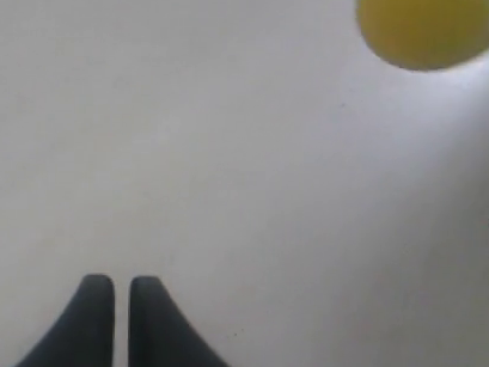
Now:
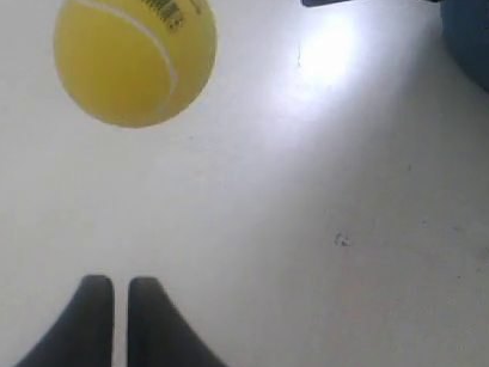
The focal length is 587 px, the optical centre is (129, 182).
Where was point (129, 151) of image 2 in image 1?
[275, 113]
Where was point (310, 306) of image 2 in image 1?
[453, 290]
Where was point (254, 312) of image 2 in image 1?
[392, 288]
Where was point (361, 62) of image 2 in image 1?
out of view
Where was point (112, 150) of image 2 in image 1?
[258, 111]
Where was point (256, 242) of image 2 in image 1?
[401, 218]
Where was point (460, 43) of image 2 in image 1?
out of view
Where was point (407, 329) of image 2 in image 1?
out of view
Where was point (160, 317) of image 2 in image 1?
on the gripper
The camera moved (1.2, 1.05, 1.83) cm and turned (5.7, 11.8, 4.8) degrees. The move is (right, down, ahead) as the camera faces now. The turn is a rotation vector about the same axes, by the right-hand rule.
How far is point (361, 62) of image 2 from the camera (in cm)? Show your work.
Match in image 1: out of view, so can't triangulate
Estimated depth ≈ 53.8 cm
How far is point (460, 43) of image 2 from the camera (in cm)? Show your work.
Match in image 1: out of view, so can't triangulate
Estimated depth ≈ 54.1 cm
